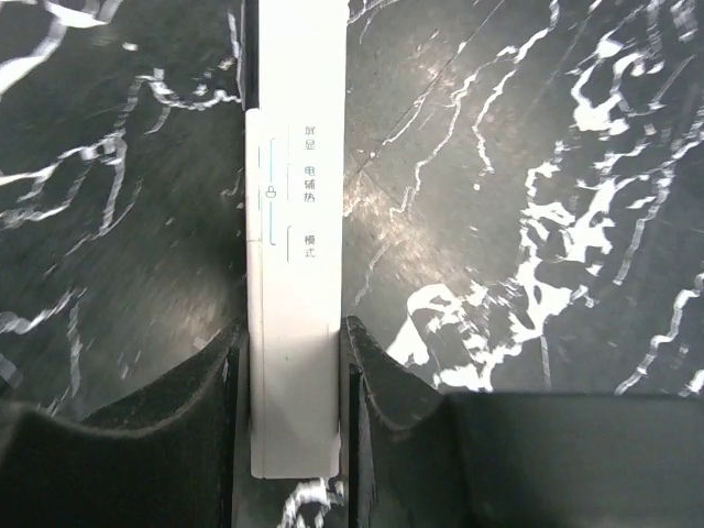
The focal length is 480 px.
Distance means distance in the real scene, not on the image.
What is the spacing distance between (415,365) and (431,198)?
0.241ft

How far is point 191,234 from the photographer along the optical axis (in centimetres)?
19.3

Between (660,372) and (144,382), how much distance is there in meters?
0.236

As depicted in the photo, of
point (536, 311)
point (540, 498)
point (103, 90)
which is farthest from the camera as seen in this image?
point (536, 311)

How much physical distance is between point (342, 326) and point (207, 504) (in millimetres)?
64

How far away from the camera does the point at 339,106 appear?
0.113 metres

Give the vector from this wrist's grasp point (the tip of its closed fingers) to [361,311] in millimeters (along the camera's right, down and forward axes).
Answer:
(21, 2, 59)

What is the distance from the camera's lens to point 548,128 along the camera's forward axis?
214 mm

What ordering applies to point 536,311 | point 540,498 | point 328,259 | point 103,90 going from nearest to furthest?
point 540,498, point 328,259, point 103,90, point 536,311

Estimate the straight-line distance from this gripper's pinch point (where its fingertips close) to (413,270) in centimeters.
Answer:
7.6

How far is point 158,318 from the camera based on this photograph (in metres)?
0.193

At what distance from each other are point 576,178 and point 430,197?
2.65 inches

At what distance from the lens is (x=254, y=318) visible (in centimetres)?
12.1

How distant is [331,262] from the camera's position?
0.391 ft

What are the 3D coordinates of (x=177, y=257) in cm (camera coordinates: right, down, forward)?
(-7.2, -0.3, 19.3)

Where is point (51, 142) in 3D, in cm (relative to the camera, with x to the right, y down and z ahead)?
(-11.9, -4.8, 18.1)

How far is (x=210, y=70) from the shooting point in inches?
7.43

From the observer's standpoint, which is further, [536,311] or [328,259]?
[536,311]

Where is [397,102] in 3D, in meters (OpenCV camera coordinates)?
(0.019, -0.068, 0.202)

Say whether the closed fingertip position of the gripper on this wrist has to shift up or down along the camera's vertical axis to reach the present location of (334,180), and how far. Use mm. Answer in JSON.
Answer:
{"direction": "up", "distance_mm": 39}

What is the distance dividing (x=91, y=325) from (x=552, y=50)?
0.746 feet

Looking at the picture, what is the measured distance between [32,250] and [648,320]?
272mm

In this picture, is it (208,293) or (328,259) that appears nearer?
(328,259)

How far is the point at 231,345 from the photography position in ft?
0.365

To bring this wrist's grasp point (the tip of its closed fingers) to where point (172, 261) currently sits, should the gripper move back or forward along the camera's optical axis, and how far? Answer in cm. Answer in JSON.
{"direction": "forward", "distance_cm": 4.4}

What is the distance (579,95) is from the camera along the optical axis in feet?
0.704
